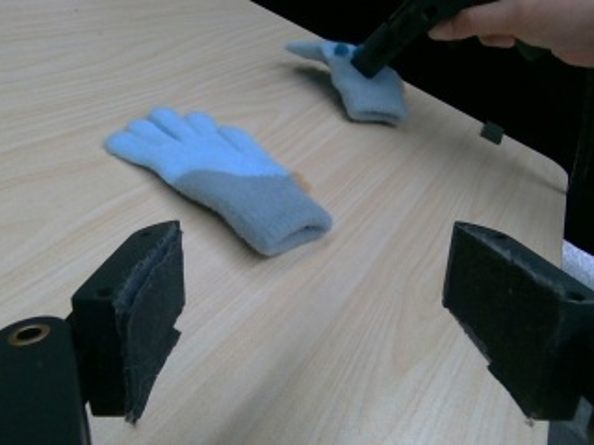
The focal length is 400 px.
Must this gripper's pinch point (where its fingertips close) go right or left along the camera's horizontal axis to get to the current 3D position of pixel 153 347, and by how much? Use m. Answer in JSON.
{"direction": "left", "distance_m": 0.033}

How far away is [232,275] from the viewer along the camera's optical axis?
19.1 centimetres

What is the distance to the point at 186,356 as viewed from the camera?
156 mm

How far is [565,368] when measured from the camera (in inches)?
2.83

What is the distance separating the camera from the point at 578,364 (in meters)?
0.072

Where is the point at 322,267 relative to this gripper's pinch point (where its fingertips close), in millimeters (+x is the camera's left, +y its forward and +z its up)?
(-8, 100, -16)

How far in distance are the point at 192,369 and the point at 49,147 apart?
0.492 ft

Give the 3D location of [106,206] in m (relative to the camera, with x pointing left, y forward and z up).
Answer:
(0.095, 0.197, 0.008)

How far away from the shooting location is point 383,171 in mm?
305

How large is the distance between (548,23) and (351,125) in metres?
0.151

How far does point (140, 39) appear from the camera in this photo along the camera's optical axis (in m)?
0.342

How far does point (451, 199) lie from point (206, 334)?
0.217m

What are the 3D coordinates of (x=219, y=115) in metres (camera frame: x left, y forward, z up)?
(0.056, 0.291, 0.078)

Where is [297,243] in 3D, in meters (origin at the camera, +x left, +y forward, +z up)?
(0.000, 0.216, -0.011)

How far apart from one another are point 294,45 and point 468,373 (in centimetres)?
31.4

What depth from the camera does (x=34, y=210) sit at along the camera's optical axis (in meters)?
0.182

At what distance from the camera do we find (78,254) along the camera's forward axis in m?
0.173

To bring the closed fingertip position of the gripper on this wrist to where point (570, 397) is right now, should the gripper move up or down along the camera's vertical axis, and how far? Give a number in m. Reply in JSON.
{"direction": "down", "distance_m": 0.024}

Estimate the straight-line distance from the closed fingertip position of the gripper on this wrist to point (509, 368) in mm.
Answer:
54

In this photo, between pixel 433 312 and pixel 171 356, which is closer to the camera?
pixel 171 356

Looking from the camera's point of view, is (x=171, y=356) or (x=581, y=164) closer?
(x=171, y=356)

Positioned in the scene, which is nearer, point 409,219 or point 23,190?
point 23,190

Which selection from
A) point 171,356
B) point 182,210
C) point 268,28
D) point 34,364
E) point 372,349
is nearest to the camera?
point 34,364

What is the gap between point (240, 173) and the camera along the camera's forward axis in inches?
9.04

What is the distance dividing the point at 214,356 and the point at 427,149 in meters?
0.273

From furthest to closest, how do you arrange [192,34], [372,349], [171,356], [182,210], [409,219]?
[192,34] → [409,219] → [182,210] → [372,349] → [171,356]

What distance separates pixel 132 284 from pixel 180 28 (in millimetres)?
382
